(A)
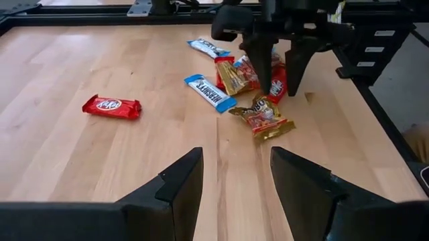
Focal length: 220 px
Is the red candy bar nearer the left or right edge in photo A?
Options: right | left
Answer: left
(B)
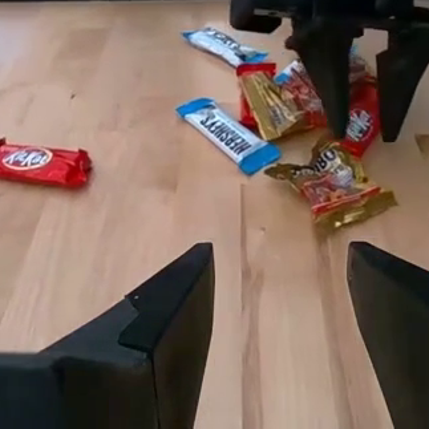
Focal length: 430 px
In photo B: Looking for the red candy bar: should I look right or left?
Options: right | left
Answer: left
